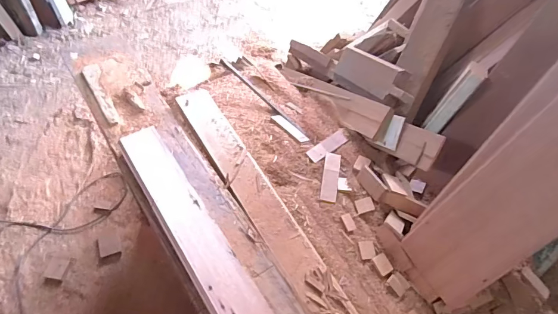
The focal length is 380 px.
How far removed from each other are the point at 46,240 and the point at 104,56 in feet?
2.68

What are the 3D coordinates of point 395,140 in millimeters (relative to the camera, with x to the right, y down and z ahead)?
(337, -47, 1104)

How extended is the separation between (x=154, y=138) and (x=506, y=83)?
3.120 ft

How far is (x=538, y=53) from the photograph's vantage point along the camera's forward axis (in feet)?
3.12

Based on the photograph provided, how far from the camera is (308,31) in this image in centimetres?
224.3

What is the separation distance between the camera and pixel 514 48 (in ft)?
3.31

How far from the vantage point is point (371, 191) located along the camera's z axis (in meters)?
1.08

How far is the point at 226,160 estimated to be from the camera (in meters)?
1.03

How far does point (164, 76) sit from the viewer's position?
6.782 feet

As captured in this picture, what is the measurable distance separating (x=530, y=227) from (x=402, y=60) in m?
0.63

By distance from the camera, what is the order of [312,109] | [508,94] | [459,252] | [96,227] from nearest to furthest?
[459,252], [508,94], [312,109], [96,227]

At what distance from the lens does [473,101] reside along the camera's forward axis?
43.48 inches

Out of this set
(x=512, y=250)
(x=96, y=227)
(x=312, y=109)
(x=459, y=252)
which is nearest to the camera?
(x=512, y=250)

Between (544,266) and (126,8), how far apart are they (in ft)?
8.13

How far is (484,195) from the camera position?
82.7cm

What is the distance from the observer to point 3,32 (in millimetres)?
2180

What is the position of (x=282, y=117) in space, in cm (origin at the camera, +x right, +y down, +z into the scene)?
(1.1, -13.1, 126.0)

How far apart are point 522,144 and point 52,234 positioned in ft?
5.39

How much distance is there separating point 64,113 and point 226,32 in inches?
39.47

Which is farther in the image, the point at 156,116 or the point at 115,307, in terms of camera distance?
the point at 115,307

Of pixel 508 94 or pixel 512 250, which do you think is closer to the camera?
pixel 512 250

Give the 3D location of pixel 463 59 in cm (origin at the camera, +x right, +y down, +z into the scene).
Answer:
(58.4, -30.9, 120.8)

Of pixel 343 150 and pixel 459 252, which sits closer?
pixel 459 252
